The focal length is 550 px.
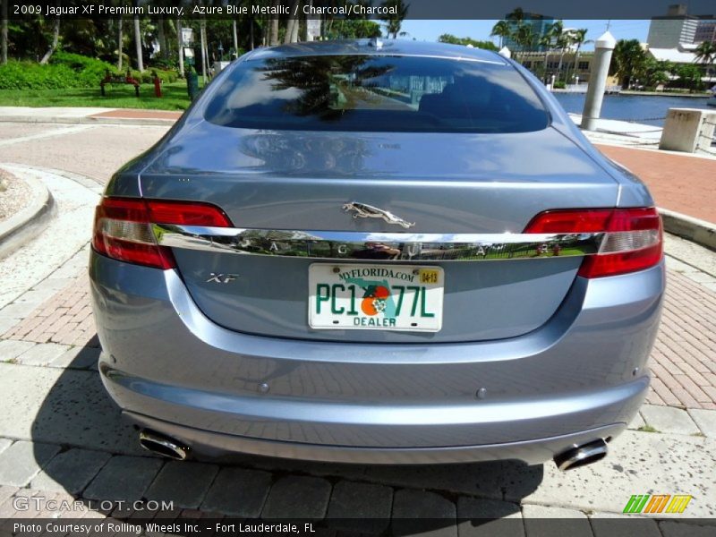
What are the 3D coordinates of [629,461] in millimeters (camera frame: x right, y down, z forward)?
(1187, 843, 2383)

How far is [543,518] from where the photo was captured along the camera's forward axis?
2070 mm

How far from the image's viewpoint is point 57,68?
30.6 meters

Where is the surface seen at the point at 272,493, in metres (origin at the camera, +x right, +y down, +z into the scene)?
(-0.34, 0.90, 2.17)

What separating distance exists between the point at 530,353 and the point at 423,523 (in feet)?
2.86

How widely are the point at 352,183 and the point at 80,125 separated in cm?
1477

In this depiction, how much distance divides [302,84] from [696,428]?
246 cm

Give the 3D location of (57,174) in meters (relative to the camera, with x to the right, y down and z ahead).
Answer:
(-4.23, -1.32, 7.68)

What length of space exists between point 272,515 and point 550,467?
119 centimetres

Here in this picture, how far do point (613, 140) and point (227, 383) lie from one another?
14475 mm

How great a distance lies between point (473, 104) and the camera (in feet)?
7.79

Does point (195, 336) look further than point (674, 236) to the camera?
No

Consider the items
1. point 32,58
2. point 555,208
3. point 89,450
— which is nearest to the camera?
point 555,208

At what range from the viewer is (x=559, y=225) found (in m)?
1.55

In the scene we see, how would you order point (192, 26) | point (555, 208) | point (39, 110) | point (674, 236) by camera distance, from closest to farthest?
1. point (555, 208)
2. point (674, 236)
3. point (39, 110)
4. point (192, 26)

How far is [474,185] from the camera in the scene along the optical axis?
1517mm

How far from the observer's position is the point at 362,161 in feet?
5.38

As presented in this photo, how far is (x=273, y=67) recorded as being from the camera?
2646mm

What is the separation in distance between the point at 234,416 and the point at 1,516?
3.71 feet

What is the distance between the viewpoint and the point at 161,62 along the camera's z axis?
6275 cm

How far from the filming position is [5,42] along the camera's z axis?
3159cm

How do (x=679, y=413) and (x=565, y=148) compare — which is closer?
(x=565, y=148)

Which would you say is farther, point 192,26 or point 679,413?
point 192,26
